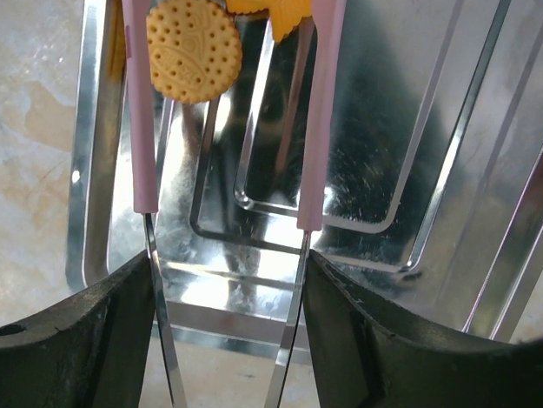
1. In this picture, how far from the camera is the round orange biscuit near [195, 45]?
Its depth is about 17.4 centimeters.
2. How far apart are the fingertips and the grey steel tray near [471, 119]?
My estimate: 14.6 centimeters.
3. Is the closest approach of the TCP's axis to the round orange biscuit near [195, 45] within 1.9 centimeters? Write 1 for yes and 0 for no.
0
